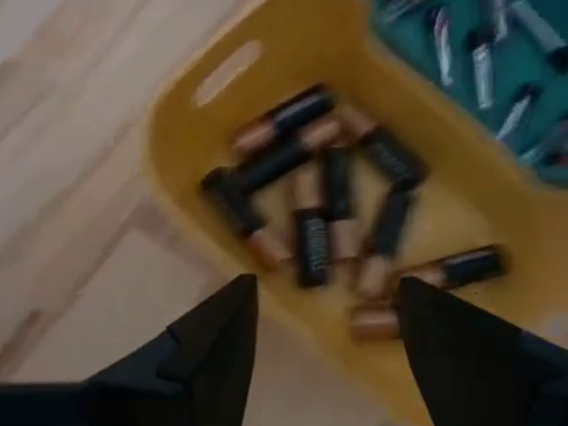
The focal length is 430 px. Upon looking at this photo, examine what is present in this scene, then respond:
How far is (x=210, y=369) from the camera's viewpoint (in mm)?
64

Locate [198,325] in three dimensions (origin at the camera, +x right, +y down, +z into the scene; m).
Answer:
(-0.015, 0.020, 0.075)

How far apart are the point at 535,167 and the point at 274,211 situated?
0.393ft

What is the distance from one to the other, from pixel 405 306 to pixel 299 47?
0.410ft

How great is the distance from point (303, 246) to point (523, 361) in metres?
0.12

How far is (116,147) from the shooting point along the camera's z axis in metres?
0.19

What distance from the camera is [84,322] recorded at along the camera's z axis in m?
0.18

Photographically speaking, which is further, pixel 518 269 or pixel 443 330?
pixel 518 269

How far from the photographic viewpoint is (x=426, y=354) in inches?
3.46

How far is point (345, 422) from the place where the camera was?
176 mm

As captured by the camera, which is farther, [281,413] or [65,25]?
[65,25]

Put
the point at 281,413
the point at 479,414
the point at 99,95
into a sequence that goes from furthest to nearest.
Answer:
the point at 99,95 > the point at 281,413 > the point at 479,414

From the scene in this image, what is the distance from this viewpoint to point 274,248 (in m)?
0.18

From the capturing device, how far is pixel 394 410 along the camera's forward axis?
0.583ft

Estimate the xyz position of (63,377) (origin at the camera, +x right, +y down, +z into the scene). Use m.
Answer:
(-0.089, 0.066, 0.172)

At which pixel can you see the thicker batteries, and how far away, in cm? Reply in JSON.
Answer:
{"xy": [310, 242], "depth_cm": 17.9}

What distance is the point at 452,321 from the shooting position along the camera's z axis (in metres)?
0.08

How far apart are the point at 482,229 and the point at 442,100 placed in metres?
0.06
